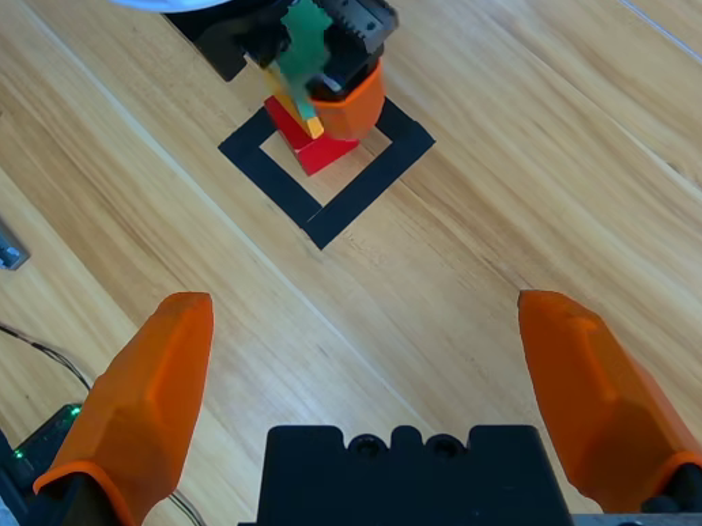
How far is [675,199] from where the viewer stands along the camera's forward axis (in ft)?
1.068

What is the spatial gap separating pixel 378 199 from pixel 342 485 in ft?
0.917

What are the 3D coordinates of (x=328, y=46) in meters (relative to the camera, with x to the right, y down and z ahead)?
(-0.008, -0.080, 0.200)

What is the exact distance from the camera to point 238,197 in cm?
35.1

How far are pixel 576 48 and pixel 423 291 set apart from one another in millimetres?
189

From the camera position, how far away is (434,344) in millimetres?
321

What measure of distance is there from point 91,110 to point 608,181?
0.349m

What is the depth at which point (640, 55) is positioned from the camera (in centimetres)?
34.6

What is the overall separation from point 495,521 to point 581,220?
0.294m

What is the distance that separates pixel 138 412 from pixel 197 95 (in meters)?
0.313

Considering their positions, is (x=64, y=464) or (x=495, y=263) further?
(x=495, y=263)

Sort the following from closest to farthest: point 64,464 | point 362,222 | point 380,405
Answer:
point 64,464 < point 380,405 < point 362,222

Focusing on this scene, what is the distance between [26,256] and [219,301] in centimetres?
13.9

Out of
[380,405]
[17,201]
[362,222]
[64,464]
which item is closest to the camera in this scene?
[64,464]

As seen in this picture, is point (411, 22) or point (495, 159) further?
point (411, 22)

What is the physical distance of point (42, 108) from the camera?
37.8 centimetres

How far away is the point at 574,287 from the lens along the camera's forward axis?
0.321 m

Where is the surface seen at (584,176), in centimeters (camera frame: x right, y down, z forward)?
(14.5, -5.4, 33.4)

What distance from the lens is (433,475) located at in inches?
2.93

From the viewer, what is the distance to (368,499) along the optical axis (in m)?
0.071

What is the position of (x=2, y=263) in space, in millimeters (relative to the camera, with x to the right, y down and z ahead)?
(-228, 0, 343)

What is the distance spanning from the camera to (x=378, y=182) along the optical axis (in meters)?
0.345

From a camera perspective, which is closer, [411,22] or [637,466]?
[637,466]
